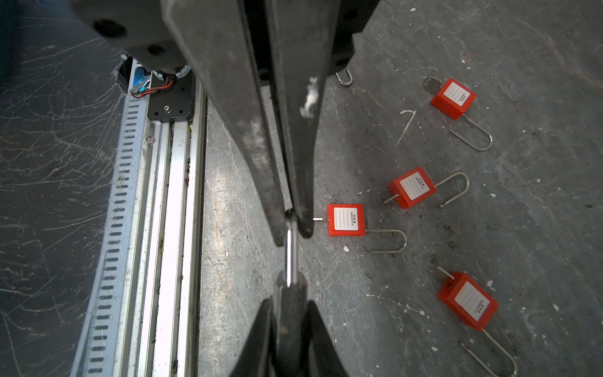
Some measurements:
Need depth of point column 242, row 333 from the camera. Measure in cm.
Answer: The camera is 26.3 centimetres from point column 242, row 333.
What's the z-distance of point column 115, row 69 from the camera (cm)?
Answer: Its depth is about 37.3 centimetres.
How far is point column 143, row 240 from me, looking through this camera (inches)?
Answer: The depth is 11.6 inches.
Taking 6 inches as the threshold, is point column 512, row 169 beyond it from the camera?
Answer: yep
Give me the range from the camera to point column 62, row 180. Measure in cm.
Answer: Estimated at 32.2 centimetres.
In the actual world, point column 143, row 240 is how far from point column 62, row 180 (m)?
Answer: It comes to 0.165 metres.
